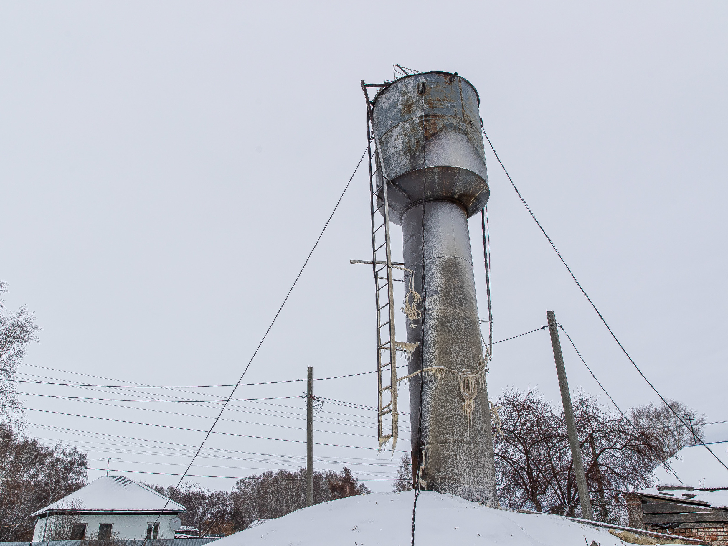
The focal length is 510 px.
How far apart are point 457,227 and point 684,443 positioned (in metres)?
38.1

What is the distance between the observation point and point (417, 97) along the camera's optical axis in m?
8.71

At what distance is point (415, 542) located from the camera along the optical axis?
4.94 m

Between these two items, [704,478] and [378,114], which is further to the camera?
[704,478]

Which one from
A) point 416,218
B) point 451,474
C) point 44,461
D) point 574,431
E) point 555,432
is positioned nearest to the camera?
point 451,474

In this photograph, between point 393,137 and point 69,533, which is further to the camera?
point 69,533

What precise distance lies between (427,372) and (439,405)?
49 centimetres

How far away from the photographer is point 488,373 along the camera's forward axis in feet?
25.4

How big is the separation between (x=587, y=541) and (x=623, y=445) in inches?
600

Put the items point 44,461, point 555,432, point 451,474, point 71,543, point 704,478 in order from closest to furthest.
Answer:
point 451,474
point 704,478
point 555,432
point 71,543
point 44,461

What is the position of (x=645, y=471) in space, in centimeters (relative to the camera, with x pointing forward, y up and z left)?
(1935, -734, -1040)

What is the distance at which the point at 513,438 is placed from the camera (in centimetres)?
1897

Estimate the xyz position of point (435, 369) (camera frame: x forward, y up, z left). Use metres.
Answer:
(7.28, -1.36, -1.00)

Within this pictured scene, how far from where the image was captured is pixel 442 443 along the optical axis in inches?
272

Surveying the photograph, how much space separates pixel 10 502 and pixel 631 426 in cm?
4395

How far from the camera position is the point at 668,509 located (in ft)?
44.7

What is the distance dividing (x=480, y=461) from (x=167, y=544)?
2804cm

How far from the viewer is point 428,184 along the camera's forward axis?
820 centimetres

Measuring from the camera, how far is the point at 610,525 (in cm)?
637

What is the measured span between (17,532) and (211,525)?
64.4 ft

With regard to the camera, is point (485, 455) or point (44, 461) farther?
point (44, 461)

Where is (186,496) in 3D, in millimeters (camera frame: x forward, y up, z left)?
(60081, -27004, 21406)

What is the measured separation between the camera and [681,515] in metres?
13.4
